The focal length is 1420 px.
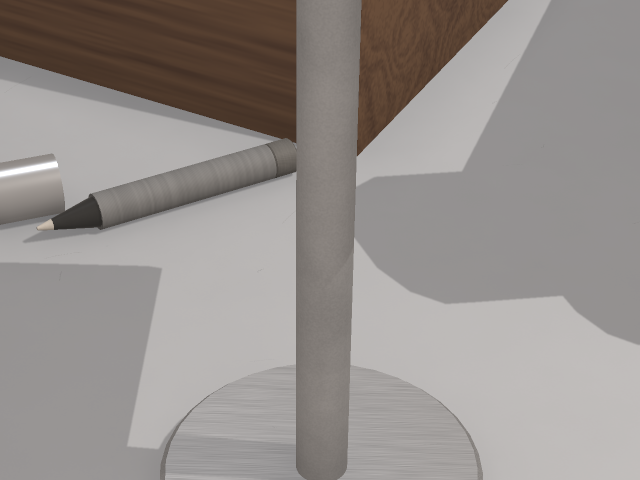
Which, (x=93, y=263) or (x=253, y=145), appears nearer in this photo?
(x=93, y=263)

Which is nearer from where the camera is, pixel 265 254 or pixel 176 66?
pixel 265 254

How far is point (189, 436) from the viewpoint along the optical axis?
509 mm

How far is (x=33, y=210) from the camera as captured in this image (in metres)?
0.62

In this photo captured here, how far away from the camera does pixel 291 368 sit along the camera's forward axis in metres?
0.54

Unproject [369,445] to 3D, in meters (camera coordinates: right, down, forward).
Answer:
(0.018, 0.073, 0.507)

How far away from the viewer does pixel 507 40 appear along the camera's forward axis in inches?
30.56

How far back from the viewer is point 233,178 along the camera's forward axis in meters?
0.64

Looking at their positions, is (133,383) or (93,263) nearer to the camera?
(133,383)

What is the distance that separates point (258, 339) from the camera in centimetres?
56.6

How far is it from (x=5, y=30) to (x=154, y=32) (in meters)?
0.10

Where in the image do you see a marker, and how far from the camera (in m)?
(178,187), 0.631 m

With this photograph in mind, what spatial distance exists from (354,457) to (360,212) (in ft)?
0.54

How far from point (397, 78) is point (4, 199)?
0.20 m

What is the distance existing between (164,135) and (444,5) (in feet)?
0.52

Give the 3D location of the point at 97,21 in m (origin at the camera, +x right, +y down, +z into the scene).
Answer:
(-0.111, -0.109, 0.708)

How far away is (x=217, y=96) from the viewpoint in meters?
0.70

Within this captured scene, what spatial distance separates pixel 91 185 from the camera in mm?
655
